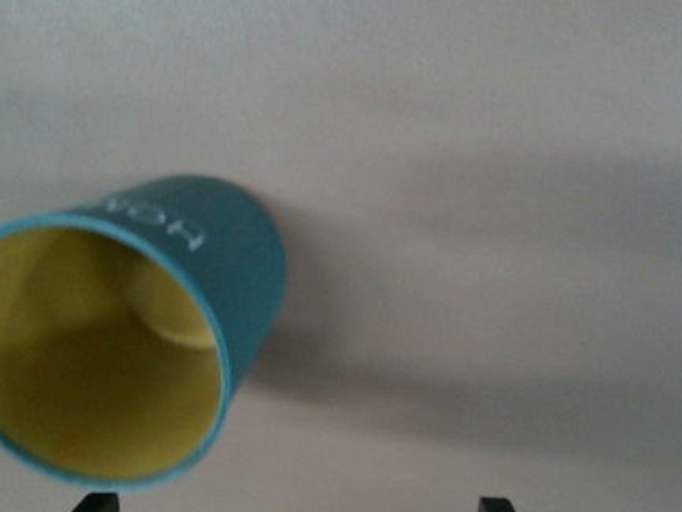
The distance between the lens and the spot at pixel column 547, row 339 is 24.2 centimeters.
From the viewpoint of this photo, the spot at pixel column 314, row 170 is 23.5 centimeters away.
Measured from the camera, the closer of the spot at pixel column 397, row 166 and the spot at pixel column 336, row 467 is the spot at pixel column 397, row 166.
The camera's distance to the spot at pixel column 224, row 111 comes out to 23.3 centimeters.
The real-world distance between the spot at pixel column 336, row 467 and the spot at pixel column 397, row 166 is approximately 13.6 centimeters.
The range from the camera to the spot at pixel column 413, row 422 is 25.8 centimeters.
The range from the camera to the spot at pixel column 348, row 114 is 22.8 centimeters.
